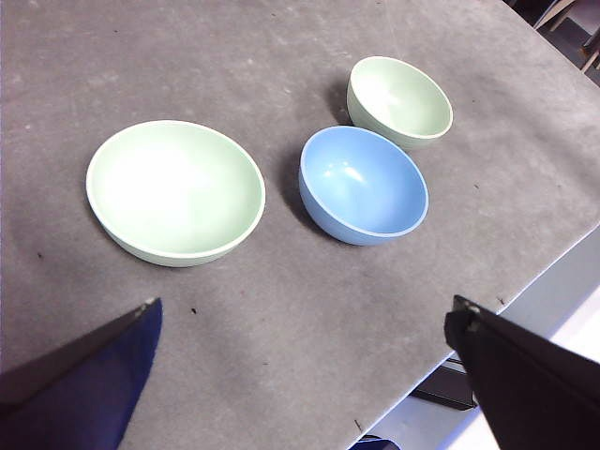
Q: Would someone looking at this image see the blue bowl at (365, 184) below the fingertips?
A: No
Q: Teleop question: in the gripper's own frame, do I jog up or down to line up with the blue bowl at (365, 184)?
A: Down
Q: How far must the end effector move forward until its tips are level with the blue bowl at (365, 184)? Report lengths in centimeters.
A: About 35.0 cm
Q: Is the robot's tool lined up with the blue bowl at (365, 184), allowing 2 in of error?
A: No
